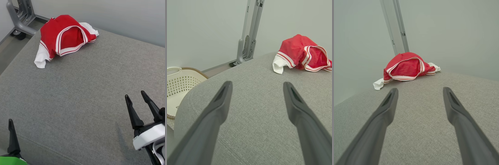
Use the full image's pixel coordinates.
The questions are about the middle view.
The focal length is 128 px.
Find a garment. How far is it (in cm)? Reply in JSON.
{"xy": [303, 55], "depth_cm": 36.2}
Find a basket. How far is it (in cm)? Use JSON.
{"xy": [171, 88], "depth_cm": 65.0}
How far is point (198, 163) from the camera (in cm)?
5.6
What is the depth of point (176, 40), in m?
0.58
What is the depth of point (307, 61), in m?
0.36
